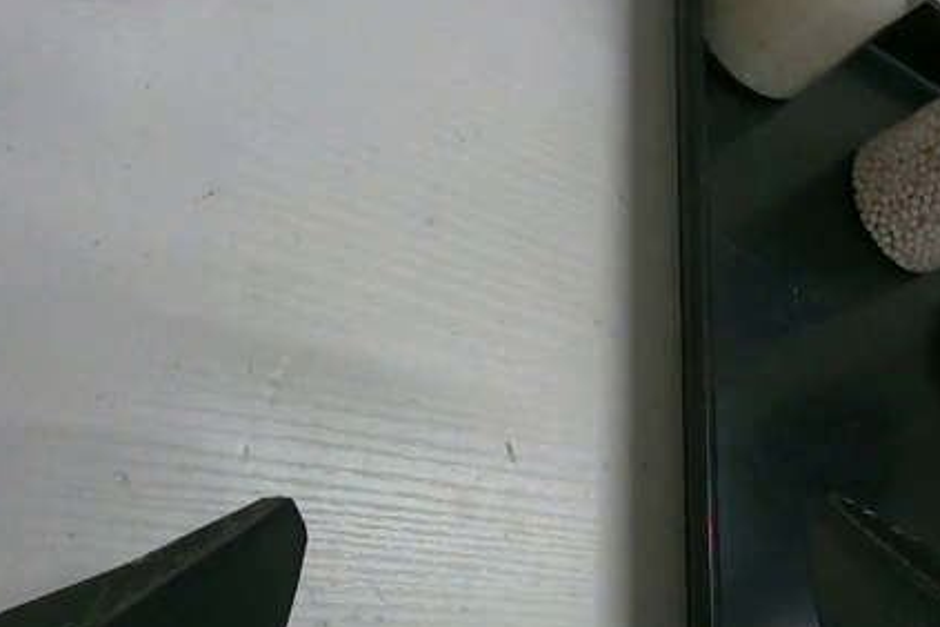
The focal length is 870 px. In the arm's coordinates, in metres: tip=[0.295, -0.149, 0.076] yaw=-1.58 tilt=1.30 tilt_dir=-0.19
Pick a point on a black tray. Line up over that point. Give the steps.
Black tray: pixel (843, 374)
Going straight down, the gripper lands at: (400, 577)
Offset right in the picture ≈ 0.157 m
Offset up in the picture ≈ 0.087 m
Picture right, in the arm's axes = (cos(yaw), sin(yaw)) = (cos(-1.58), sin(-1.58)) = (-0.009, -1.000)
Picture up, in the arm's axes = (-sin(yaw), cos(yaw)) = (1.000, -0.009)
Move = offset right * picture right + offset up * picture up = 0.157 * (-0.009, -1.000) + 0.087 * (1.000, -0.009) = (0.086, -0.158) m
New position = tip + move = (0.295, -0.149) + (0.086, -0.158) = (0.381, -0.307) m
Length of the move = sqrt(0.086^2 + (-0.158)^2) = 0.180 m
Already lined up (within 0.02 m)? 0.180 >= 0.02, so no
